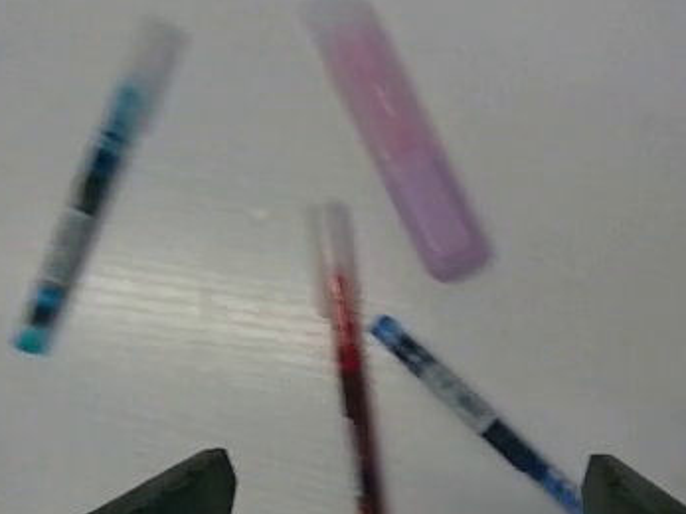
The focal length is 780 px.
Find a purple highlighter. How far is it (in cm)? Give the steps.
Location: (398, 131)
Edges: (366, 148), (428, 117)
Size in the image = √((428 − 366)² + (148 − 117)²) = 69 px
True size ≈ 2.7 cm
Depth = focal length × true size ÷ size in the image = 780 × 2.7 ÷ 69 = 30.5 cm
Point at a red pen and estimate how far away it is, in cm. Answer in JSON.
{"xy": [356, 398], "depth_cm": 29.3}
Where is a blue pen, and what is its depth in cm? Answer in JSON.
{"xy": [477, 416], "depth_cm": 29.0}
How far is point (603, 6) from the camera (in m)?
0.295
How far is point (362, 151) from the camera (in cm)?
30.0
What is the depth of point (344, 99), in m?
0.301
